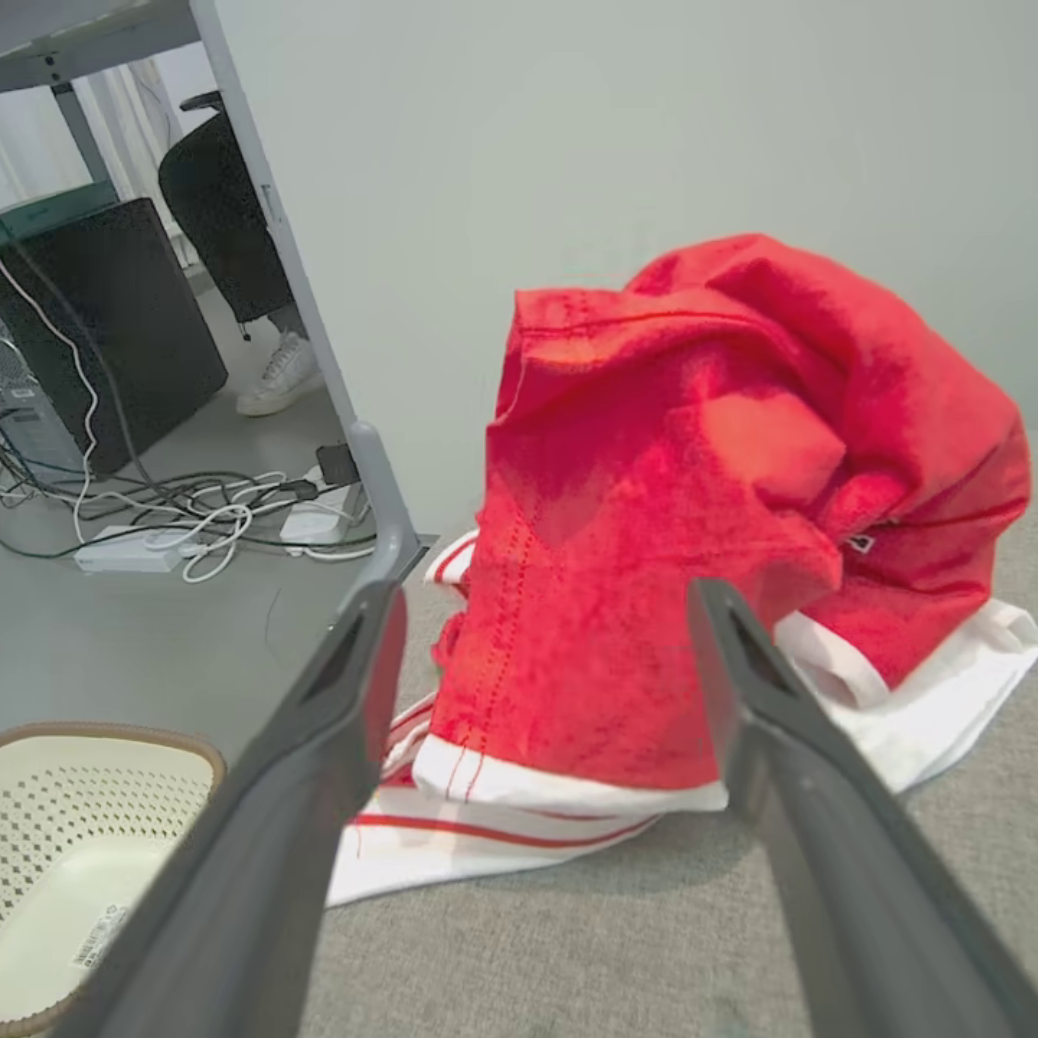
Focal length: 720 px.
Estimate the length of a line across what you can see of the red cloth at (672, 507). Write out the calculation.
Real size ≈ 14.8 cm
Opposite edges: (486, 465), (989, 581)
Size in the image = sqrt((989 - 486)^2 + (581 - 465)^2) = 516 px
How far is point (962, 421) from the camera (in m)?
0.169
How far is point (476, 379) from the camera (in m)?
0.742
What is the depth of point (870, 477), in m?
0.173
